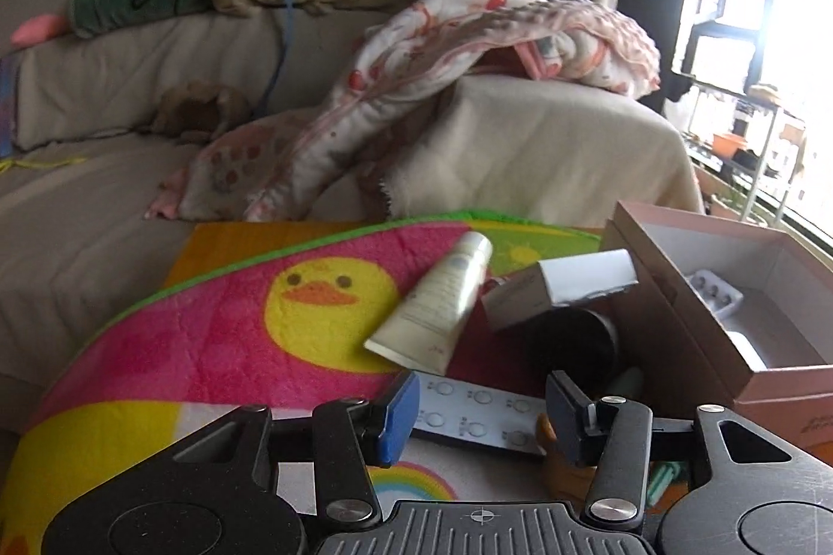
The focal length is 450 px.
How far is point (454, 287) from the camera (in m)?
0.28
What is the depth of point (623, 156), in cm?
43.1
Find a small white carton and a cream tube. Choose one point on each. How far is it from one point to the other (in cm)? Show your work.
Small white carton: at (554, 283), depth ≈ 21.9 cm
Cream tube: at (420, 334), depth ≈ 24.5 cm
Gap across the image ≈ 7.5 cm
Depth gap = 24.5 - 21.9 = 2.6 cm
Total distance = √(gap across the image² + depth gap²) = √(7.5² + 2.6²) = 7.9 cm
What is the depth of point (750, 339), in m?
0.30
